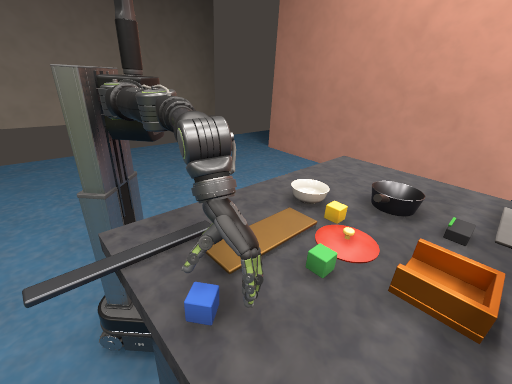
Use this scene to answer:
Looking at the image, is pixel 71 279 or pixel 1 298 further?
pixel 1 298

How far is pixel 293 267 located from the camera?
0.521 metres

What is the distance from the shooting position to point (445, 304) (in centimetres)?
40.8

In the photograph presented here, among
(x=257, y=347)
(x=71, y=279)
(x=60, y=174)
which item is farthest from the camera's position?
(x=60, y=174)

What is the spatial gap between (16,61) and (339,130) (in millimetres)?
6224

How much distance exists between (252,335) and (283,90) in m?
4.449

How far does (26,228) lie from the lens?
2076 mm

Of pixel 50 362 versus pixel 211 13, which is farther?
pixel 211 13

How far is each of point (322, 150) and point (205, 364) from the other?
13.161 ft

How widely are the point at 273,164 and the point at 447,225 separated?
10.831 ft

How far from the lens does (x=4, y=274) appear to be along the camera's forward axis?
5.305ft

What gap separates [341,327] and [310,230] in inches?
10.93

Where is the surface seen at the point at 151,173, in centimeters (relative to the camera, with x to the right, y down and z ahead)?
(-139.7, -24.7, 333.0)

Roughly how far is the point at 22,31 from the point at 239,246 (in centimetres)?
701.8

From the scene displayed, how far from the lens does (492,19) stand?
7.769 ft

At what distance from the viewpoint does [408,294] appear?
44.9 cm

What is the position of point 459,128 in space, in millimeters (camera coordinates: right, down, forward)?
(2242, -700, 2745)

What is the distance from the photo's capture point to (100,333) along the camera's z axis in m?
1.296

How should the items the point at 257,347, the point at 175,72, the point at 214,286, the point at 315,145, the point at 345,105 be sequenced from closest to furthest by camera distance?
the point at 257,347 → the point at 214,286 → the point at 345,105 → the point at 315,145 → the point at 175,72

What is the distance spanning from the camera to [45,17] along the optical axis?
490.5 cm

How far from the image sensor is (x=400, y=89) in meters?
3.058

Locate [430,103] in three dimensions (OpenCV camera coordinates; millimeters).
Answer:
(2015, -1022, 2877)

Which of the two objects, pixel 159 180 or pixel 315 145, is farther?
pixel 315 145
